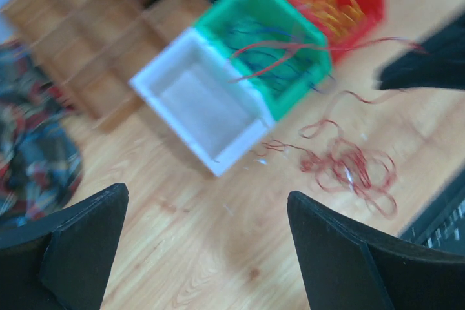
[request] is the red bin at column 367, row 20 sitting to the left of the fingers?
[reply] no
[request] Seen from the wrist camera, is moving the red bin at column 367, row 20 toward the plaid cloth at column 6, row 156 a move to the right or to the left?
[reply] left
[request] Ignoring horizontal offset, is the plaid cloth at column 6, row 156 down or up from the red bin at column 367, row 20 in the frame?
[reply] down
